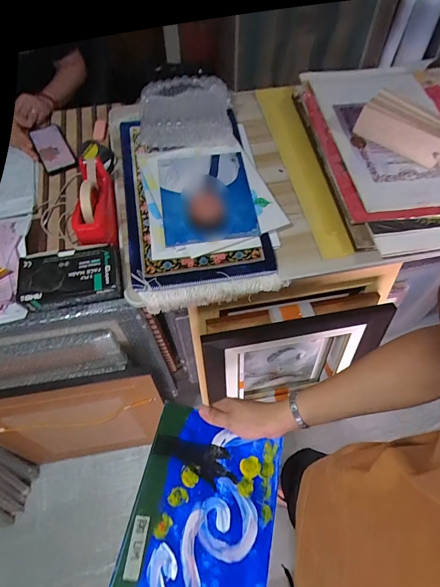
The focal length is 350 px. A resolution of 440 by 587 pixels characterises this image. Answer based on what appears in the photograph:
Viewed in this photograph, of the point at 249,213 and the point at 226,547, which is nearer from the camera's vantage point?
the point at 226,547

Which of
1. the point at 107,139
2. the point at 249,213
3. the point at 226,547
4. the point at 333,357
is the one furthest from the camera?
the point at 333,357

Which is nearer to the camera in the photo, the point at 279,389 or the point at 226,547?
the point at 226,547

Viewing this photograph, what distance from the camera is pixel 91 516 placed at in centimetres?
120.6

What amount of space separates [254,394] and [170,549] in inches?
33.35

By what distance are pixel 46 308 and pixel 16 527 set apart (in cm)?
94.0

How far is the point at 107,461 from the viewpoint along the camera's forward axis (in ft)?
4.10

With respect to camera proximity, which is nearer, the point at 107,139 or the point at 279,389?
the point at 107,139

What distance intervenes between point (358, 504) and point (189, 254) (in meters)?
0.50

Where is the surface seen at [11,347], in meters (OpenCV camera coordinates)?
(-0.451, 0.116, 0.752)

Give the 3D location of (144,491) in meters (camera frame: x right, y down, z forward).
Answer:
(-0.102, 0.268, 0.471)

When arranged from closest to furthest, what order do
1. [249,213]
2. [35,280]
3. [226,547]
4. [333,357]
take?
[226,547]
[35,280]
[249,213]
[333,357]

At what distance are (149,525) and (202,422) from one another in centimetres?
14.6

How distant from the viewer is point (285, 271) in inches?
28.45

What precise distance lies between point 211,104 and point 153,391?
0.75 meters

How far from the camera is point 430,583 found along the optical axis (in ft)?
0.94

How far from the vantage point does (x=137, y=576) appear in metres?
0.43

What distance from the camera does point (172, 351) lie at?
4.005 feet

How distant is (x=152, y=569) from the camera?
1.415ft

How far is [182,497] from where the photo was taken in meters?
0.48

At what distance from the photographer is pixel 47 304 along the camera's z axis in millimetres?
679

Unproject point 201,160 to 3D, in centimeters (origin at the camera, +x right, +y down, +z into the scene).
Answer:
(-4.6, -32.0, 83.9)

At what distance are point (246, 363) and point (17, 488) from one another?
2.841 feet
